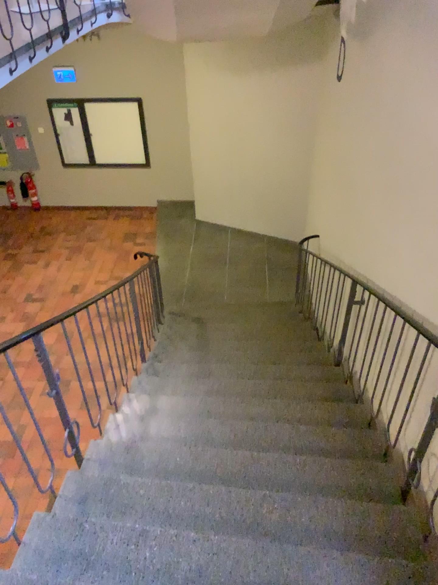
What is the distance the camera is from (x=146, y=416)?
10.1ft

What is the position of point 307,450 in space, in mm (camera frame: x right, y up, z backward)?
(493, -898, -2676)

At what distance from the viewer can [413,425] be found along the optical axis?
2387 mm

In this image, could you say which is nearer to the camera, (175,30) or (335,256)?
(175,30)

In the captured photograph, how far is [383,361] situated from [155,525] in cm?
162

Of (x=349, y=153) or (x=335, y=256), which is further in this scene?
(x=335, y=256)

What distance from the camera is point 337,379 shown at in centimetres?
377

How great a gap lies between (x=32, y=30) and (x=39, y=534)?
3.24m

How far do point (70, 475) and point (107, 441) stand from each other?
1.42ft

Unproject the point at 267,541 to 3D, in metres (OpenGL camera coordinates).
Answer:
(0.20, -1.03, -1.97)

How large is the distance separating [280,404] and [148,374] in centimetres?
110

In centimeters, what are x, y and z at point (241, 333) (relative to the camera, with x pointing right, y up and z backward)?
(23, -47, -480)

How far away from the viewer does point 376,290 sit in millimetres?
3045

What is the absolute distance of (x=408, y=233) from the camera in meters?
2.68

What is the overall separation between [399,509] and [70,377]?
1733mm

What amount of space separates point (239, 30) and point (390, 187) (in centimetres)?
225

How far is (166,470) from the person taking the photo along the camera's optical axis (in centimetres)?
243

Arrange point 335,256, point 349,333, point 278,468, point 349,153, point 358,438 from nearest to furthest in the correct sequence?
point 278,468
point 358,438
point 349,333
point 349,153
point 335,256

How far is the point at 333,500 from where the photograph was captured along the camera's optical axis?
2275 mm

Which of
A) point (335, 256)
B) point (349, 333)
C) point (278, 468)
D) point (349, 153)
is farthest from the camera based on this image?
point (335, 256)

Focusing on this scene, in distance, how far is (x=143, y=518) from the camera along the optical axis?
6.73ft

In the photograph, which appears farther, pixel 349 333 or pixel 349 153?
pixel 349 153

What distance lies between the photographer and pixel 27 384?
2.21 m
